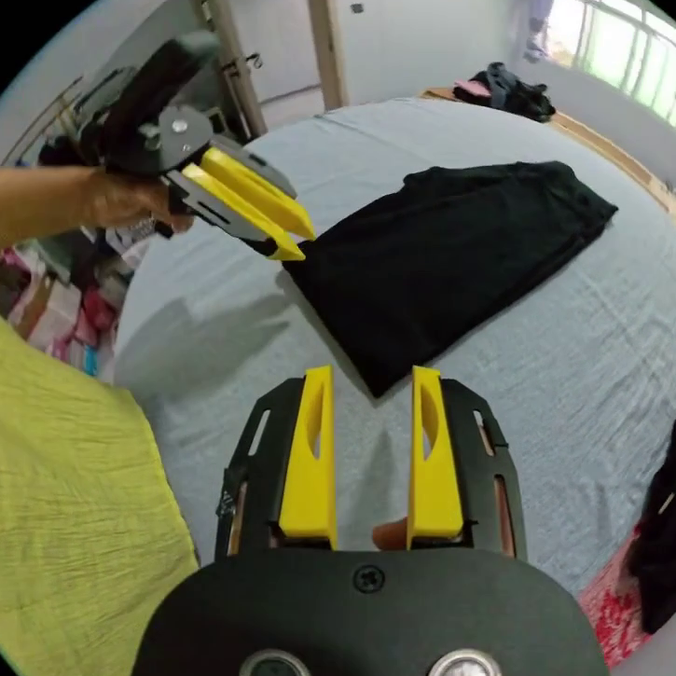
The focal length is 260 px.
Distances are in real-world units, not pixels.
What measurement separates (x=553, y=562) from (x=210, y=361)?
44.6 cm

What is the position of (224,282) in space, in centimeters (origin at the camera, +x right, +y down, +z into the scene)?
(-16.4, -8.3, 35.9)

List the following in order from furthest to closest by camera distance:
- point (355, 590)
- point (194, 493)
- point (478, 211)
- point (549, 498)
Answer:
1. point (478, 211)
2. point (194, 493)
3. point (549, 498)
4. point (355, 590)

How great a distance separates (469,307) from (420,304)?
5.5 cm

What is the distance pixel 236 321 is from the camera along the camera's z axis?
1.045 feet

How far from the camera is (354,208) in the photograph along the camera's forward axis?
1.274 feet

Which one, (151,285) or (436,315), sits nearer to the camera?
(436,315)

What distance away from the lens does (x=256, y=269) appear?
35.7 cm

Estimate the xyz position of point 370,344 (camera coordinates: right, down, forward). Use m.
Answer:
(0.033, 0.006, 0.263)

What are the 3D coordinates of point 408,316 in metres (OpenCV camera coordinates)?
(0.074, -0.024, 0.269)

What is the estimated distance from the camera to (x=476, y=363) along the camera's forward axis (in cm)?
24.4

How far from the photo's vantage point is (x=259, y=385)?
0.272 meters

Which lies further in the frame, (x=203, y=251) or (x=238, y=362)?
(x=203, y=251)

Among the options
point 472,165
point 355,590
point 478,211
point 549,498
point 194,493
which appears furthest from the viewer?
point 472,165

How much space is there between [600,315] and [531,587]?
393 mm

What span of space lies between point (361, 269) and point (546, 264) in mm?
251

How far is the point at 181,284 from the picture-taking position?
0.380 metres

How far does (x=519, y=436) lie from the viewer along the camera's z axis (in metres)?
0.201

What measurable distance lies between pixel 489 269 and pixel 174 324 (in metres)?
0.424

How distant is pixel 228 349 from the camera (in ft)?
0.987

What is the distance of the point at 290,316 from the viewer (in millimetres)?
307

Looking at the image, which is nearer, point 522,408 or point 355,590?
point 355,590

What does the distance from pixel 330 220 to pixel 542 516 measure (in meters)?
0.462
